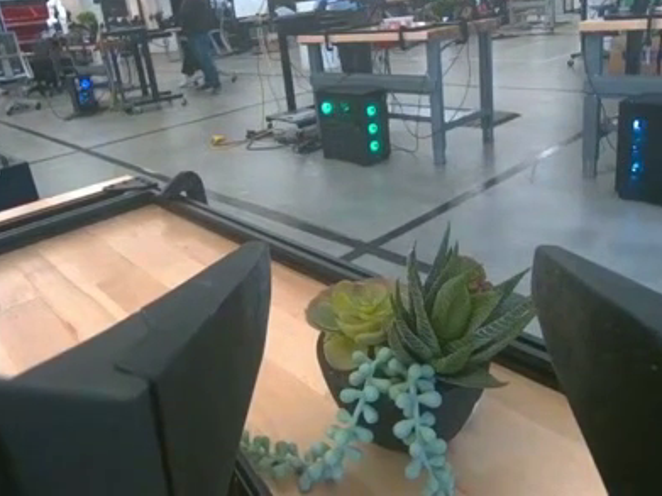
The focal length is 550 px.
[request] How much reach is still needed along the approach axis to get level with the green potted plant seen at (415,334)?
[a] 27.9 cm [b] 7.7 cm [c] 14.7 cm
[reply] [c]
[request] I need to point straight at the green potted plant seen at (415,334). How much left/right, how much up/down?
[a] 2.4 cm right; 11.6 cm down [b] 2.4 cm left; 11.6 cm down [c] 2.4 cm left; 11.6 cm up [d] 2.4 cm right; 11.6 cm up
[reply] [a]
